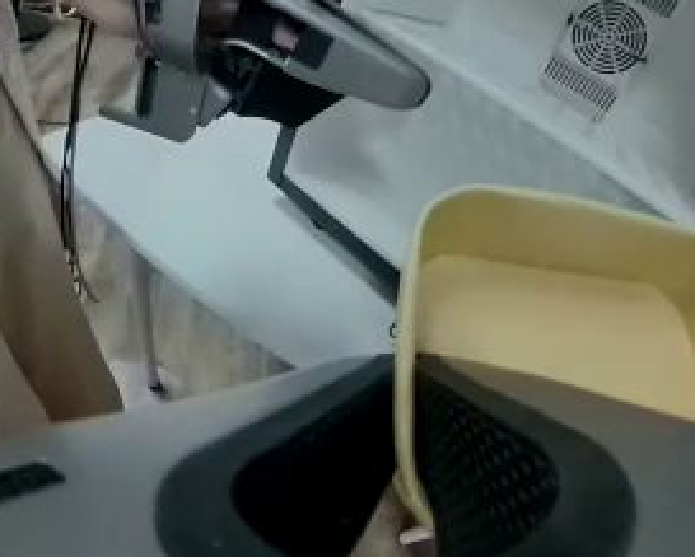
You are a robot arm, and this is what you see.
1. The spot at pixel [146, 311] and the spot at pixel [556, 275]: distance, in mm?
888 mm.
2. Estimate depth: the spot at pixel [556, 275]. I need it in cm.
14.9 cm.
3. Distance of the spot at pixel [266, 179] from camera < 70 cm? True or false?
True.
